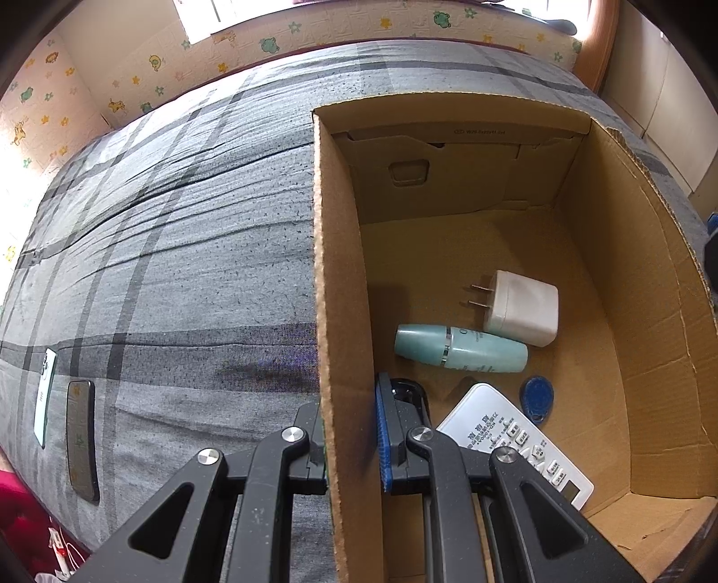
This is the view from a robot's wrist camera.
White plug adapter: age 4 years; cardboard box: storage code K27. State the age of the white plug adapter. 4 years
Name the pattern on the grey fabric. Plaid, with dark stripes
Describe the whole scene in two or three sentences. An open cardboard box sits on a bed-like surface covered with grey fabric, and inside it are a white plug adapter, a pale teal tube-shaped container, a blue oval object and a white device with buttons. Two slim objects, one whitish and one dark, lie on the fabric to the left. Dark gripper jaws come in from the bottom, and the wall behind has small colourful decorations.
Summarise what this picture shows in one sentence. A gripper reaches over the side of an open cardboard box holding a few small items, set on a grey plaid cloth.
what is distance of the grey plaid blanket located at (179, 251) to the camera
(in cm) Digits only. 26.7
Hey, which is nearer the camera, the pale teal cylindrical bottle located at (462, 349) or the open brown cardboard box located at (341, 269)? open brown cardboard box
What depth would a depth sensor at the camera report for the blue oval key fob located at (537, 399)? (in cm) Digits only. 15.0
